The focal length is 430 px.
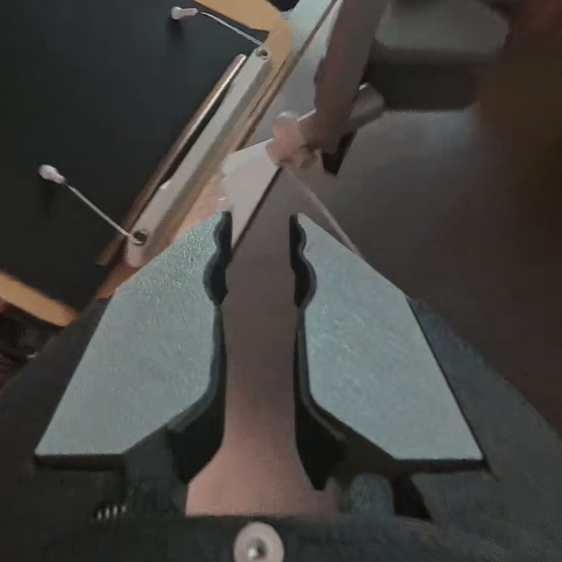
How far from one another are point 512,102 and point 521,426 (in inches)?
9.32

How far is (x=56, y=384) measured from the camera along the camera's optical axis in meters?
0.074

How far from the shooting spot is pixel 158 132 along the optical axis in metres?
0.326

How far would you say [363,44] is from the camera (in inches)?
5.80

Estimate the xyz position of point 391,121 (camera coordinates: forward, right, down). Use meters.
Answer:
(0.325, 0.084, -0.125)

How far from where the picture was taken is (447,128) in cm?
27.5

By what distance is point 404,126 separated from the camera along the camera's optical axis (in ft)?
1.017

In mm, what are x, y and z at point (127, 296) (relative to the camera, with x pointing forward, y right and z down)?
(94, -35, 3)

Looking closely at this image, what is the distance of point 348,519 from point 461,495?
1.8cm

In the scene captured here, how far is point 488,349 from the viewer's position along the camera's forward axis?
0.180 m

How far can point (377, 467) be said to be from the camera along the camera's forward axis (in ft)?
0.218

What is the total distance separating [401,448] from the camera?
0.223 ft

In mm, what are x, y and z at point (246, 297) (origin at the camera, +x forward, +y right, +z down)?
(332, -28, 11)

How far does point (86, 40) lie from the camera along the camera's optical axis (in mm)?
336
